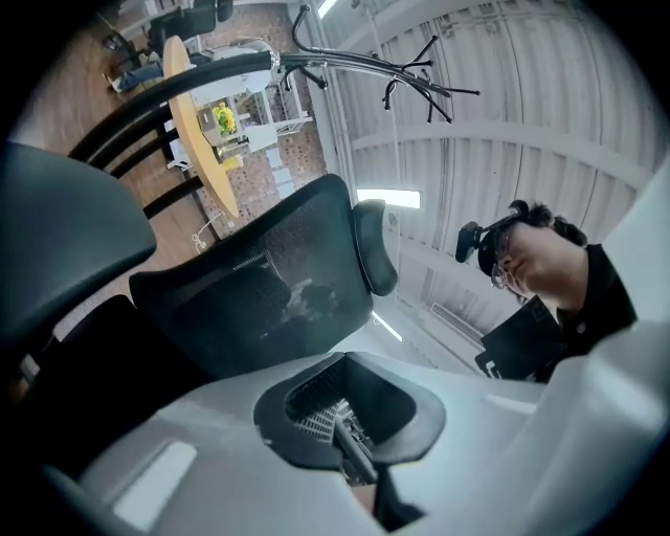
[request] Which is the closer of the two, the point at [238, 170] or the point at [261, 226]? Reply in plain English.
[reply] The point at [261, 226] is closer.
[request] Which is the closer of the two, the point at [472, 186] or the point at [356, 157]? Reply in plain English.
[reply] The point at [472, 186] is closer.
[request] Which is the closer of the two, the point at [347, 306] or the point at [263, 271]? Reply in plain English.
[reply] The point at [263, 271] is closer.
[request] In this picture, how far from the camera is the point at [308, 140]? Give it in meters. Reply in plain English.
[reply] About 2.13m.
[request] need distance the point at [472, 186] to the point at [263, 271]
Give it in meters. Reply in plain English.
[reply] Somewhere around 2.10m.
